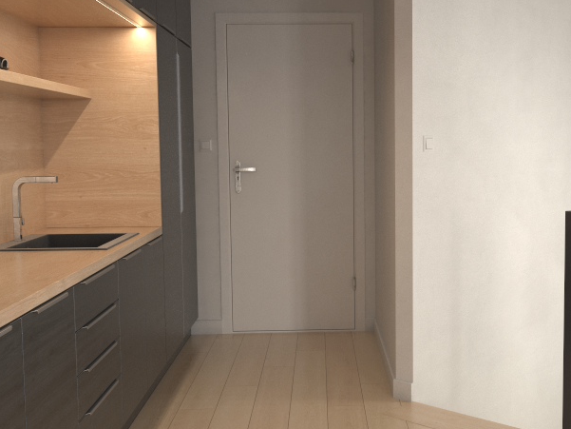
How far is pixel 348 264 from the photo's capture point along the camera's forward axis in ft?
18.7

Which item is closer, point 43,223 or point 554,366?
point 43,223

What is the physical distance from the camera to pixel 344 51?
5.57m

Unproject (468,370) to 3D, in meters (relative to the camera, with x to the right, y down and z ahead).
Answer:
(0.98, 0.83, 4.44)

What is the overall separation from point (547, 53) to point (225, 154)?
216cm

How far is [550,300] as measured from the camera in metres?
5.00

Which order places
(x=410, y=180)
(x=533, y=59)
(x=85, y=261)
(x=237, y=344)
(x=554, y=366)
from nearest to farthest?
1. (x=85, y=261)
2. (x=410, y=180)
3. (x=533, y=59)
4. (x=554, y=366)
5. (x=237, y=344)

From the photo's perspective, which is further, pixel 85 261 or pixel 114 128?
pixel 114 128

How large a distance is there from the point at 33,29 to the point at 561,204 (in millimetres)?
3146

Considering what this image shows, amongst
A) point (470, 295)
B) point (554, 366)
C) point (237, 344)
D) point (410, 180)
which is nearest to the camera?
point (410, 180)

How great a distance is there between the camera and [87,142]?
4449 mm

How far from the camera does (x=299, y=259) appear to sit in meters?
5.69

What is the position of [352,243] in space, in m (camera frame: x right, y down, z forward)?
(0.45, 0.19, 5.67)

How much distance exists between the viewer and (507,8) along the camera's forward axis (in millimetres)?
4523

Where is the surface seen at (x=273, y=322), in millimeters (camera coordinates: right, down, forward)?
(-81, 735, 5738)

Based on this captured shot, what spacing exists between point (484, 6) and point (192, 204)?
7.45ft

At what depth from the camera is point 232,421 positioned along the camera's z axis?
12.9 feet

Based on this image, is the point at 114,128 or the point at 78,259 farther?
the point at 114,128

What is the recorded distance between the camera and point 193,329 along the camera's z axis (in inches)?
226

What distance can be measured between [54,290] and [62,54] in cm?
207

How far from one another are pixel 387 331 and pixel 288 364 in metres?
0.62

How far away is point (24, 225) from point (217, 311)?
73.6 inches

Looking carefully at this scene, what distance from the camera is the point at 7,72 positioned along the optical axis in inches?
128
